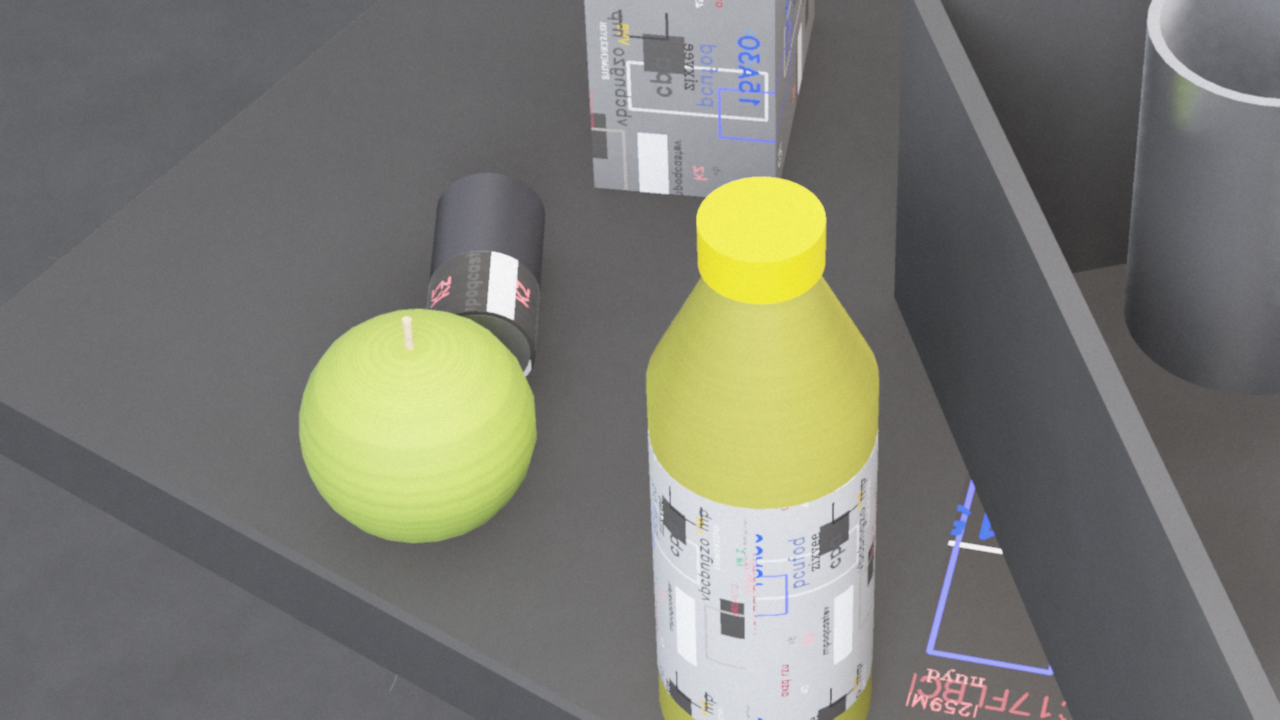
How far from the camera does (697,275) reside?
1021mm

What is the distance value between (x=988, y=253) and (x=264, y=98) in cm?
29.7

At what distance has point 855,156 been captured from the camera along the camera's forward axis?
1.058m

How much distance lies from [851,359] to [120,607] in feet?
4.189

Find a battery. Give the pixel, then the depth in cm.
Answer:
(490, 259), 98.0 cm

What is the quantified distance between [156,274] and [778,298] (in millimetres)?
306

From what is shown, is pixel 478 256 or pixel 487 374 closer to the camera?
pixel 487 374

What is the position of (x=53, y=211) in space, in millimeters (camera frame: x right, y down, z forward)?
(-398, -101, 2283)

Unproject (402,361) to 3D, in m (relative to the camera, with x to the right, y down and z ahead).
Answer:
(-0.064, 0.000, 0.910)

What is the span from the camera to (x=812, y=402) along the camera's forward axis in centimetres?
79.7

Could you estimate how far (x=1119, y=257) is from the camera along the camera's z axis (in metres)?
1.011

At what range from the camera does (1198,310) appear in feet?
2.874

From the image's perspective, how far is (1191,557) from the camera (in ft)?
2.523

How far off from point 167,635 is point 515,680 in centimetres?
112.4

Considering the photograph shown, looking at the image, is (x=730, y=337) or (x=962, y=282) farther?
(x=962, y=282)

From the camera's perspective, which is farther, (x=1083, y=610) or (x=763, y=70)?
(x=763, y=70)

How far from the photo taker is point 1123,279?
1.009m

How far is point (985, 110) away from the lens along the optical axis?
2.905 ft
